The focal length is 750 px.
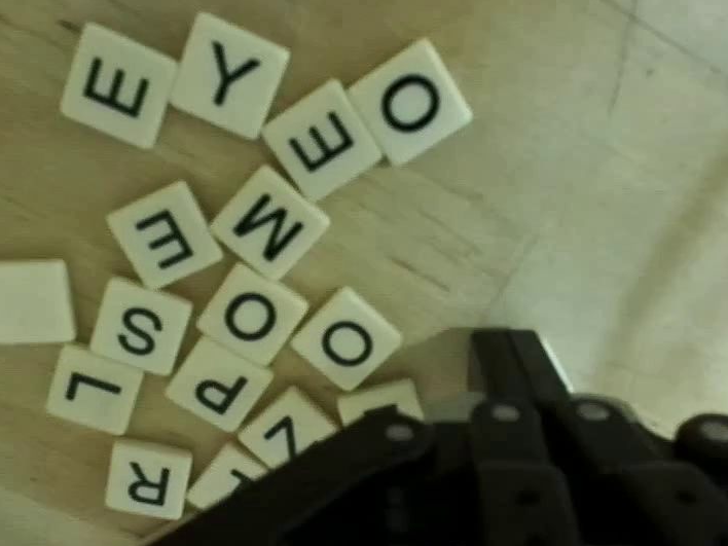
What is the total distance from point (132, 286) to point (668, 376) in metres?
0.124

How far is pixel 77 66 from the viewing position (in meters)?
0.147

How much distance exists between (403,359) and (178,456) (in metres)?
0.058

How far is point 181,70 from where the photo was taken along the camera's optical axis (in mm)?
148

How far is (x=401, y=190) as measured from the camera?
0.161 m

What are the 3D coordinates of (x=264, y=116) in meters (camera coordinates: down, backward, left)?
(-0.031, -0.151, 0.020)

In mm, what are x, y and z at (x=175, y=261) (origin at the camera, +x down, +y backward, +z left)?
(-2, -161, 40)

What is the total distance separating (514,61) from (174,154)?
7.2 centimetres

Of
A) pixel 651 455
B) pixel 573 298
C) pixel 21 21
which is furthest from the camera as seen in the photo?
pixel 573 298

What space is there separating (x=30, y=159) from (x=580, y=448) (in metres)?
0.121

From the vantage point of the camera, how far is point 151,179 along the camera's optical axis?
6.25 inches

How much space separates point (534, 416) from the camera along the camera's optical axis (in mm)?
126

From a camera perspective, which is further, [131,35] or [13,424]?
[13,424]

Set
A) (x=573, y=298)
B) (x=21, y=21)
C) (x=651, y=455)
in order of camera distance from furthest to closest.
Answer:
1. (x=573, y=298)
2. (x=21, y=21)
3. (x=651, y=455)

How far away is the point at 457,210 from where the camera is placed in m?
0.162

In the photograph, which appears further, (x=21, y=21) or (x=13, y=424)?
(x=13, y=424)

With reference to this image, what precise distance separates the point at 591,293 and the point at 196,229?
0.088 m

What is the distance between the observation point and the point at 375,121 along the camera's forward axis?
0.497ft

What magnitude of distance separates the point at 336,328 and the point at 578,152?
0.064 metres

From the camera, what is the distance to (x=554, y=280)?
0.551ft

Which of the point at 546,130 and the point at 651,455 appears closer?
the point at 651,455

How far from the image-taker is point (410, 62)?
0.485ft

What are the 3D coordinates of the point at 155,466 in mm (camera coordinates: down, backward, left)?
(46, -177, 49)
